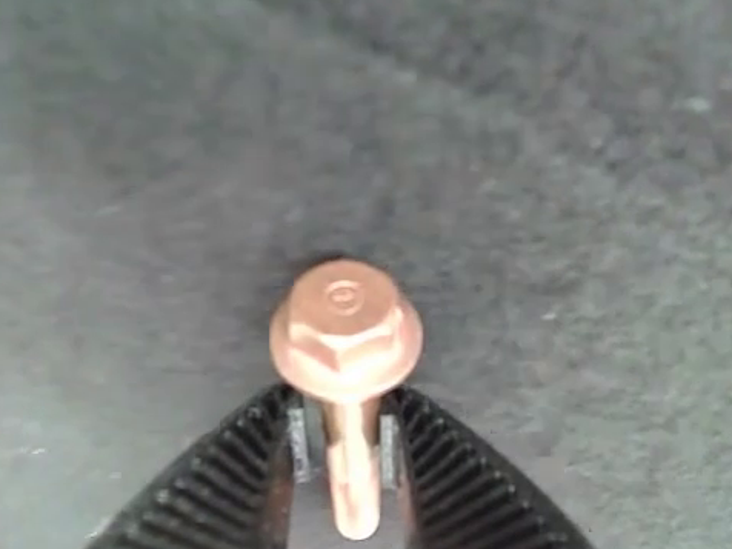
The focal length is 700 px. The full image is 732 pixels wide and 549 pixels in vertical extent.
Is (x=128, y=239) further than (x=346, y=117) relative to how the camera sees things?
Yes

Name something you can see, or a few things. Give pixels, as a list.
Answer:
- copper bolt [343,354]

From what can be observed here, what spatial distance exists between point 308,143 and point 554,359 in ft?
0.168

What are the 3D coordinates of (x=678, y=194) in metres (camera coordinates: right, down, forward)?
(0.039, -0.010, 0.086)

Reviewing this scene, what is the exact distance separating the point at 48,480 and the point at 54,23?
13.9 centimetres

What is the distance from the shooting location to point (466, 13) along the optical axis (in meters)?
0.081

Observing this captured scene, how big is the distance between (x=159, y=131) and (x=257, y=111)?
0.056 feet

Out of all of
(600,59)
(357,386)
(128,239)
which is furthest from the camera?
(128,239)

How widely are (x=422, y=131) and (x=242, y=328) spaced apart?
0.055m

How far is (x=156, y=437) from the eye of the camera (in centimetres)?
16.2

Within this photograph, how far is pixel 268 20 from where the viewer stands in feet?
0.291

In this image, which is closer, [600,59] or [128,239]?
[600,59]

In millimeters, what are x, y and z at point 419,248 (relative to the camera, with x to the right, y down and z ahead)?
(8, -4, 104)

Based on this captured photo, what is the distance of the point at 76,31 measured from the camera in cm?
9.8

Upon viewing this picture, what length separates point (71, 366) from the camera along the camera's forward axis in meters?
0.153

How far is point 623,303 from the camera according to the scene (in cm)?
9.9

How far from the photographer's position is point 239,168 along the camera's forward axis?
0.105 meters

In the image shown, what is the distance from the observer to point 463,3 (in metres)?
0.080
